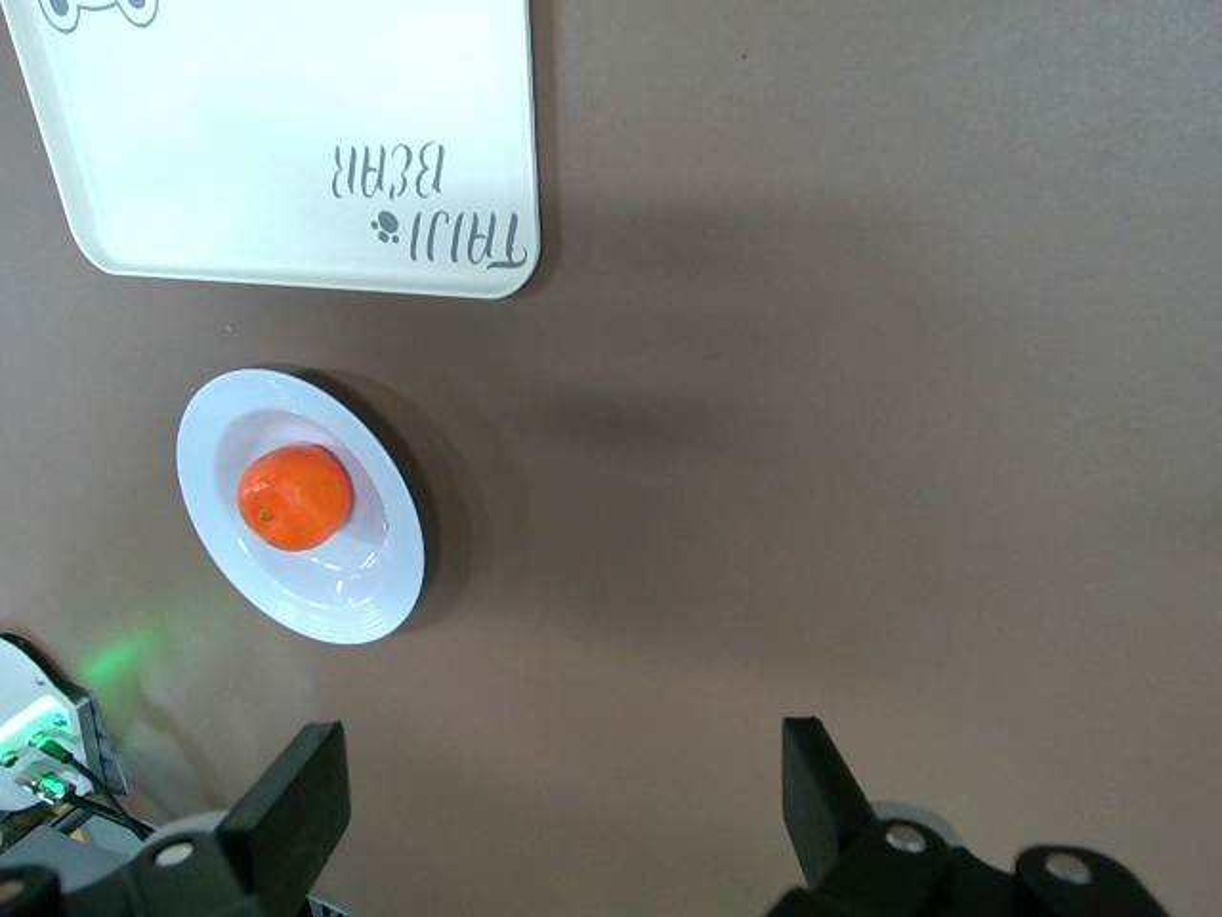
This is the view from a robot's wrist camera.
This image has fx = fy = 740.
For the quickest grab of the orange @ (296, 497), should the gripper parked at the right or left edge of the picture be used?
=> Left
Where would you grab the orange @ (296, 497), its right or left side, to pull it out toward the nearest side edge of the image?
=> Left
